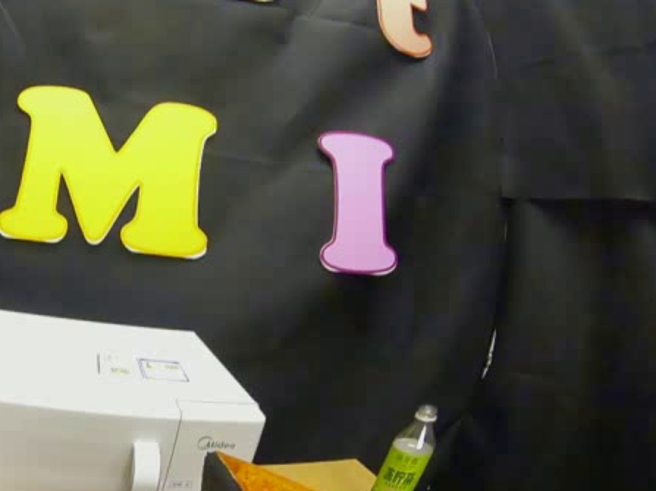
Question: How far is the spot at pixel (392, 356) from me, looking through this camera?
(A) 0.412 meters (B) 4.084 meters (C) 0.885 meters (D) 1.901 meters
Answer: C

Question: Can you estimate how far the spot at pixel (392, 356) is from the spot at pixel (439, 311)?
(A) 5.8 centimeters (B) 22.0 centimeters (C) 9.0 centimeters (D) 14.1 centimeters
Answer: D

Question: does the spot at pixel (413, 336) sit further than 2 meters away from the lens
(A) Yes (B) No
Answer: B

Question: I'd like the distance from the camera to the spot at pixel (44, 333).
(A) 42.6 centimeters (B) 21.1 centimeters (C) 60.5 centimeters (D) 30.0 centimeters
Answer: A

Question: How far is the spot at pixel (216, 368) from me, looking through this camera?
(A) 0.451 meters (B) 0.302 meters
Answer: A

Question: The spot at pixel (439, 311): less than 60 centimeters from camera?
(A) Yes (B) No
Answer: B

